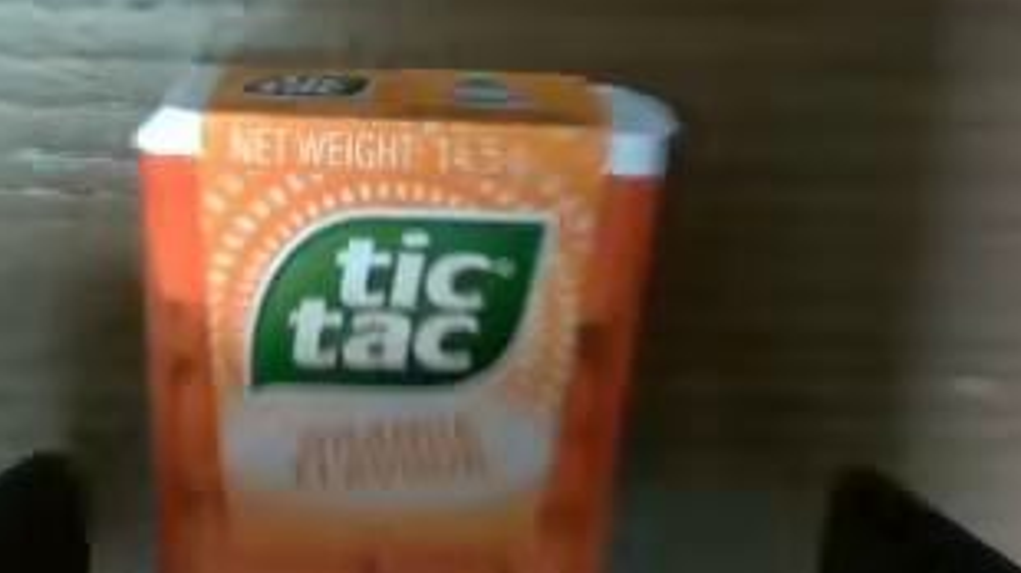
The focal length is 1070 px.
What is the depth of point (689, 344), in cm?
10.2
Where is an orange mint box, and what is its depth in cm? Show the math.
Location: (393, 212)
Endpoints: (153, 396), (624, 396)
Size in the image = 624 - 153 = 471 px
Physical size ≈ 3.5 cm
Depth = focal length * physical size / size in the image = 1070 * 3.5 / 471 = 8.0 cm
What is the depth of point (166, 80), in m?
0.092
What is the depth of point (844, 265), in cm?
10.1
